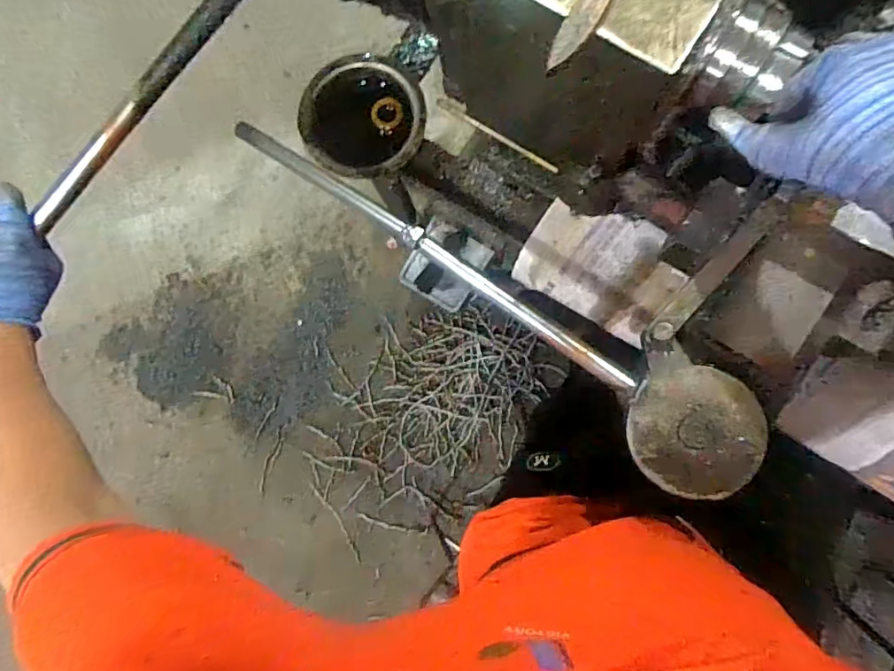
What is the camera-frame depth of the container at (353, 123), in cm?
57.8
